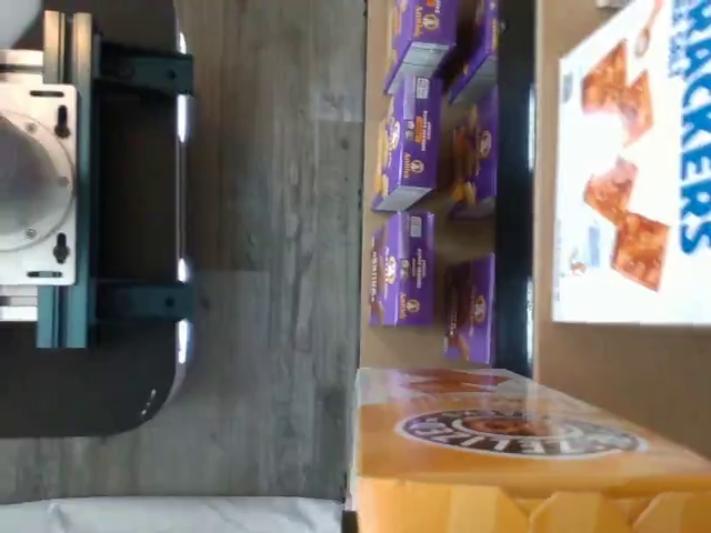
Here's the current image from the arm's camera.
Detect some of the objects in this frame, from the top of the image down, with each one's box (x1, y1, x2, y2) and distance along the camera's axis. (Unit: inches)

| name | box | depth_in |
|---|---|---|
| purple box | [384, 0, 459, 94] | 32.5 |
| purple box | [449, 0, 499, 104] | 35.8 |
| purple box | [372, 77, 442, 211] | 32.0 |
| purple box | [451, 86, 499, 219] | 36.0 |
| purple box | [369, 212, 434, 326] | 31.7 |
| purple box | [444, 254, 495, 365] | 35.6 |

